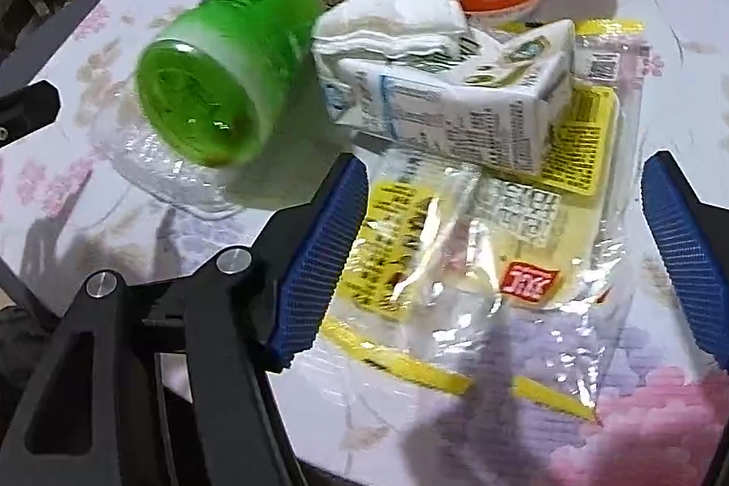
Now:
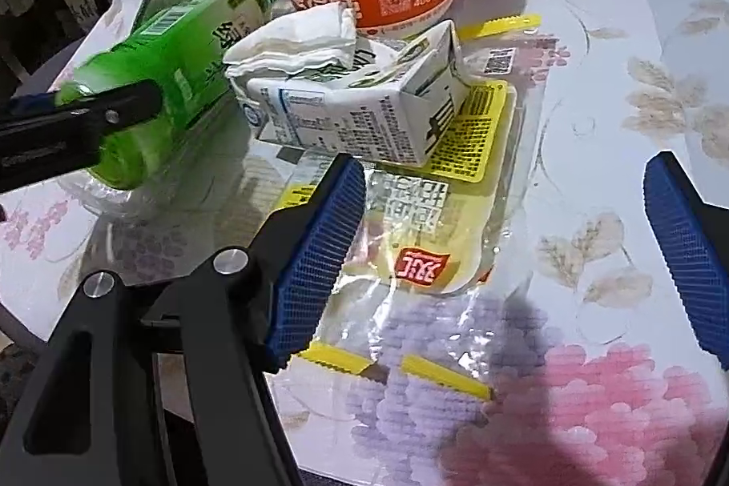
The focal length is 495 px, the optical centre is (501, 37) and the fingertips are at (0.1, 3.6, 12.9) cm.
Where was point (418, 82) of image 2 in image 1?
[547, 87]
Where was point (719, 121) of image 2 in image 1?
out of view
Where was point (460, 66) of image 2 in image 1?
[574, 70]
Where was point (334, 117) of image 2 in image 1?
[449, 114]
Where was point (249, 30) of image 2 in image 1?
out of view
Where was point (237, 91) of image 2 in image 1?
[322, 69]
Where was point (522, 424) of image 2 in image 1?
[621, 445]
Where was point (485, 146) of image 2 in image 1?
[597, 158]
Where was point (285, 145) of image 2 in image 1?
[369, 134]
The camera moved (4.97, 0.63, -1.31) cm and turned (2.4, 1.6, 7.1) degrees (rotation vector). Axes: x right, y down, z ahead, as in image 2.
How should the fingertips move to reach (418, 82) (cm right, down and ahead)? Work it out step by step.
In image 1: (547, 87)
Lens distortion: small
With the camera's turn undone = (547, 87) rotated by (-2.4, -1.6, -7.1) degrees = (540, 103)
Disparity in x = 540 - 418 = 122 px
Pixels from centre = 540 - 501 = 39 px
Depth = (focal length * move right - pixels from centre * move ahead) / disparity = (495 * 4.97 - 39 * (-1.31)) / 122 = (2460.15 - (-51.09)) / 122 = 2511.24 / 122 = 20.6 cm
Right of the camera = (x - centre x) * depth / focal length = (418 - 501) * 20.6 / 495 = -3.5 cm
Down from the camera = (y - centre y) * depth / focal length = (82 - 37) * 20.6 / 495 = 1.9 cm
Offset = (right, down, depth) - fingertips = (-3.5, 1.9, 20.6) - (0.1, 3.6, 12.9) = (-3.6, -1.7, 7.7) cm
Between the fingers? no
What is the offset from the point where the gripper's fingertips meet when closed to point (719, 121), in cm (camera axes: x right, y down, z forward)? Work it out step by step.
In image 1: out of view, so can't triangulate
Estimated depth ~ 23.0 cm
Right of the camera ~ 11.0 cm
Down from the camera ~ 4.2 cm
Offset = (right, down, depth) - fingertips = (11.0, 4.2, 23.0) - (0.1, 3.6, 12.9) = (10.9, 0.6, 10.1) cm
Between the fingers? no
